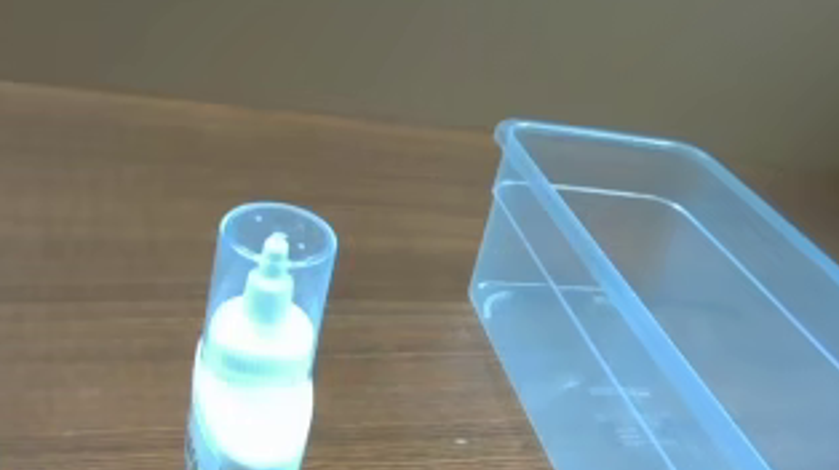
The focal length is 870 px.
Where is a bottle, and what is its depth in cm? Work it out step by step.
Location: (247, 425)
Edge pixels: (187, 427), (306, 444)
Size in pixels = √((306 − 187)² + (444 − 427)²) = 120 px
Real size ≈ 3.0 cm
Distance = focal length × real size ÷ size in pixels = 870 × 3.0 ÷ 120 = 21.8 cm
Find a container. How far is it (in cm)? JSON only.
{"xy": [688, 423], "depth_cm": 28.6}
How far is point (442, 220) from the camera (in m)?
0.547
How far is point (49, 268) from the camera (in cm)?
40.5
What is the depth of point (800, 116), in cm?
77.9
